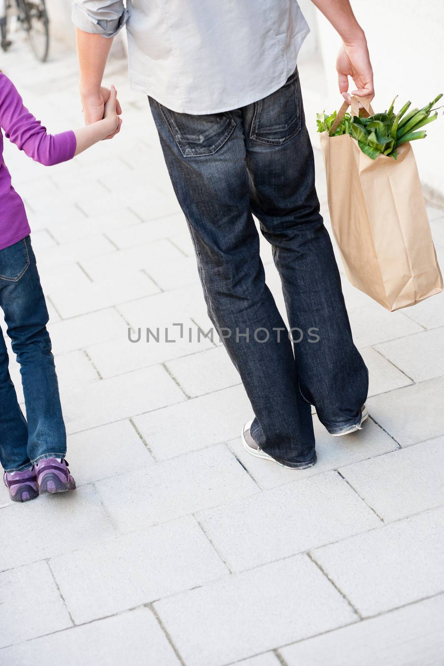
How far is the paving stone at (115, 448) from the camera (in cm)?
553.1
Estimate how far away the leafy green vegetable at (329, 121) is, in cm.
466.0
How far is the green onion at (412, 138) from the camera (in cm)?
441.0
